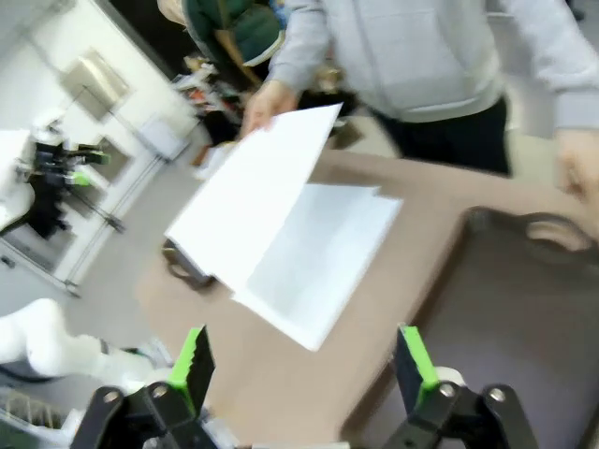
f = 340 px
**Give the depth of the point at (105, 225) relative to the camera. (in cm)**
381.4 cm.

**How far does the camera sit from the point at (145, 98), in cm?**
373.9 cm.

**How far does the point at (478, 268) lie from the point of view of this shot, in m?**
0.419 m.

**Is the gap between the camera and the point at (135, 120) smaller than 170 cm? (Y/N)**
N.

